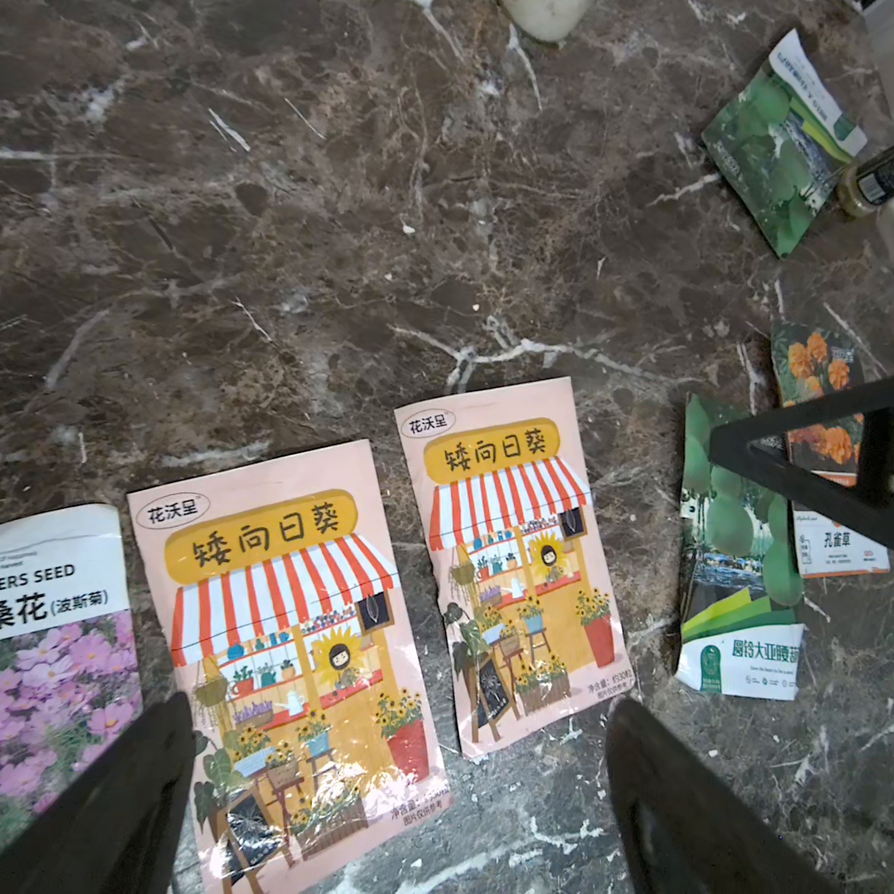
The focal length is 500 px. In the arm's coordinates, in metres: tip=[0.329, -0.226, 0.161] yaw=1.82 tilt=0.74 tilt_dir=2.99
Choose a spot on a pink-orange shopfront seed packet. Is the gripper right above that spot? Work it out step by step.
Pink-orange shopfront seed packet: at (267, 553)
Where the gripper would land: (286, 627)
Gap right in the image ≈ -0.010 m
Gap up in the image ≈ 0.031 m
Image right, in the arm's axes = (cos(yaw), sin(yaw)) = (cos(1.82), sin(1.82)) = (-0.247, 0.969)
Image up, in the arm's axes = (-sin(yaw), cos(yaw)) = (-0.969, -0.247)
Move = gap right * image right + gap up * image up = -0.010 * (-0.247, 0.969) + 0.031 * (-0.969, -0.247) = (-0.028, -0.017) m
Target = tip + move = (0.329, -0.226) + (-0.028, -0.017) = (0.301, -0.243) m
Length of the move = sqrt((-0.028)^2 + (-0.017)^2) = 0.033 m
Lined up (within 0.02 m)? 0.033 >= 0.02, so no
